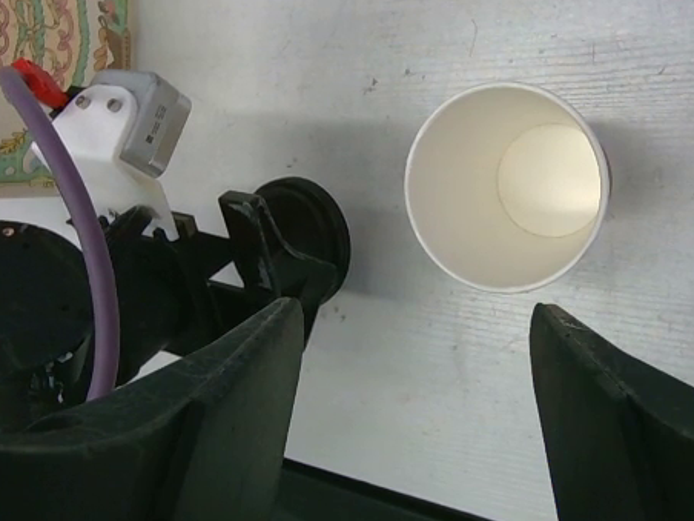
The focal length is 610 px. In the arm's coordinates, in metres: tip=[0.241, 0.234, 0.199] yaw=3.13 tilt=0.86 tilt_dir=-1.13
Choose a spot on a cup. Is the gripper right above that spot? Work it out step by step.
Cup: at (505, 188)
Spot straight below the gripper: (564, 247)
Offset right in the picture ≈ -0.047 m
Offset up in the picture ≈ 0.024 m
Picture right, in the arm's axes = (cos(yaw), sin(yaw)) = (cos(3.13), sin(3.13)) = (-1.000, 0.012)
Picture up, in the arm's axes = (-sin(yaw), cos(yaw)) = (-0.012, -1.000)
Move = offset right × picture right + offset up × picture up = -0.047 × (-1.000, 0.012) + 0.024 × (-0.012, -1.000) = (0.047, -0.025) m
New position = tip + move = (0.241, 0.234) + (0.047, -0.025) = (0.288, 0.209) m
Length of the move = √(0.047² + (-0.025)²) = 0.053 m
Lined up (within 0.02 m)? 0.053 ≥ 0.02, so no
